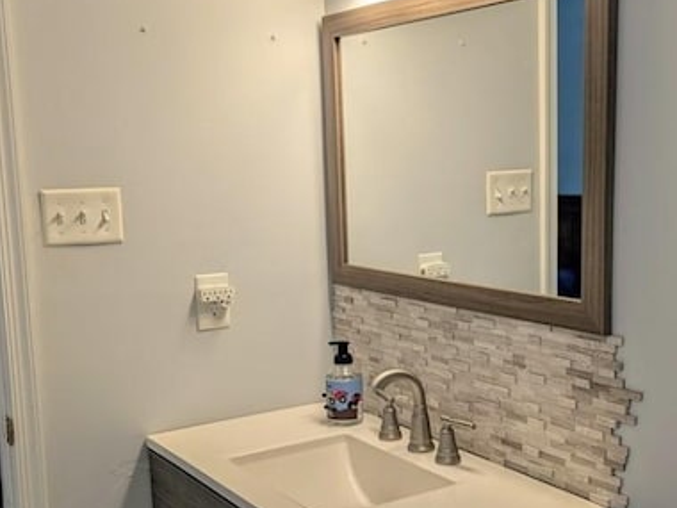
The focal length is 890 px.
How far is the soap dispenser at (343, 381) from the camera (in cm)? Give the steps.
Edges: (343, 339), (343, 423)
Actual size ~ 18.4 cm
Apparent size = 423 - 339 = 84 px
Depth = focal length * actual size / apparent size = 890 * 18.4 / 84 = 195.0 cm
